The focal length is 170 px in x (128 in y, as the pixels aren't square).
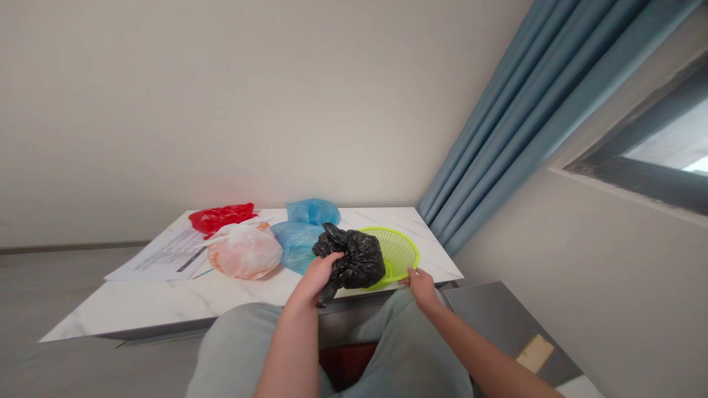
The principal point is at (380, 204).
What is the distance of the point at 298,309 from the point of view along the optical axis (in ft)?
0.871

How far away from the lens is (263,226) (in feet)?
2.044

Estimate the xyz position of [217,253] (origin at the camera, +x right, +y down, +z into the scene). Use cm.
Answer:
(-49.0, 19.7, 52.3)

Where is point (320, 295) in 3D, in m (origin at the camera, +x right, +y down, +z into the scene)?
(-0.096, 0.193, 0.278)

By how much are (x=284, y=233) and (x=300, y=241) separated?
3.19 inches

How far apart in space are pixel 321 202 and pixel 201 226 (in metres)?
0.476

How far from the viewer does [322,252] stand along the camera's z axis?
35.6 centimetres

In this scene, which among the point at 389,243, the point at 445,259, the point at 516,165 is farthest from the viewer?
the point at 445,259

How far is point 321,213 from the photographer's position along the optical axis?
846 mm

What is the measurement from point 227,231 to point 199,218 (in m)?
0.251

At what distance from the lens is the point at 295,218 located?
2.649ft

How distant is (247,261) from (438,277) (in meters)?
0.717

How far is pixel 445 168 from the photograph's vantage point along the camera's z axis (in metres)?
0.844

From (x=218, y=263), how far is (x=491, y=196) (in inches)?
37.67

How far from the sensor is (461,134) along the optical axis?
2.426 feet

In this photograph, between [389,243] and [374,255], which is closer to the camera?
[374,255]

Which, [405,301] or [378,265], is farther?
[405,301]

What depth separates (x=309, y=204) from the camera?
875 mm

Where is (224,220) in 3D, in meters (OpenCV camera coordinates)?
(-0.591, 0.083, 0.660)

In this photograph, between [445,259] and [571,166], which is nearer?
[571,166]

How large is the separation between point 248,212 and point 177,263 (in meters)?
0.321

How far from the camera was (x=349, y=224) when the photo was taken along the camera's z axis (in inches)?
36.33

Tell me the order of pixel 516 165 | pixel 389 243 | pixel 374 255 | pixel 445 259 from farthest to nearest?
1. pixel 445 259
2. pixel 389 243
3. pixel 516 165
4. pixel 374 255
